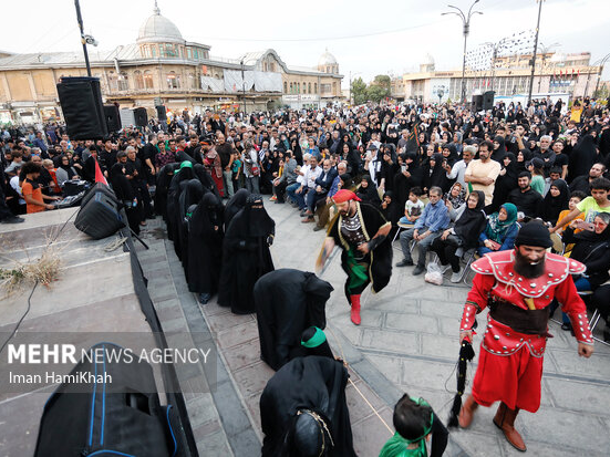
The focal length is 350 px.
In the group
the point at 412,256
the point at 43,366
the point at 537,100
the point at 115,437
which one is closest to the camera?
the point at 115,437

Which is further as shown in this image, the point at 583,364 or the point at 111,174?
the point at 111,174

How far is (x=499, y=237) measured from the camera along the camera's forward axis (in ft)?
17.7

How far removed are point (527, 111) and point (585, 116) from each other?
3245mm

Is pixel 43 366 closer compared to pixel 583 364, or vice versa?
pixel 43 366

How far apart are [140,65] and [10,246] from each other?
47441 millimetres

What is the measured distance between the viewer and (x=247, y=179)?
34.8 ft

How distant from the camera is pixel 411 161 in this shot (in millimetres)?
7715

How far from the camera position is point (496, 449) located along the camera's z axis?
2898mm

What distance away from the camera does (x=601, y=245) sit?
13.9 ft

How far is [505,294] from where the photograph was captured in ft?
8.49

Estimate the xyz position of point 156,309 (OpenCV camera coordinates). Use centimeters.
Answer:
(-219, 120, 525)

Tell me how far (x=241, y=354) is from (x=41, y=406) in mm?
2215

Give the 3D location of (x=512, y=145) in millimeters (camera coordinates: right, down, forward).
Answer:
(5358, -2148, 8918)

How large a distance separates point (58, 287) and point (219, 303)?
214cm

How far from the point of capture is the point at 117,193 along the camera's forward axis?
305 inches

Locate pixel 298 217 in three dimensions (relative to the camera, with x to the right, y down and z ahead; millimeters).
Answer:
(-174, -301, 9516)

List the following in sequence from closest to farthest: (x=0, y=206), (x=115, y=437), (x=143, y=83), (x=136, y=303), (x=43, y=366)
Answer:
(x=115, y=437) → (x=43, y=366) → (x=136, y=303) → (x=0, y=206) → (x=143, y=83)

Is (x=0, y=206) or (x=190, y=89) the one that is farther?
(x=190, y=89)

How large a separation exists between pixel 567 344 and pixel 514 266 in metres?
2.48

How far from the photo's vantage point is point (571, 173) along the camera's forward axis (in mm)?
8241

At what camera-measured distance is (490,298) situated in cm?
279

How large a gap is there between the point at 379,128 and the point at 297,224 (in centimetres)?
924
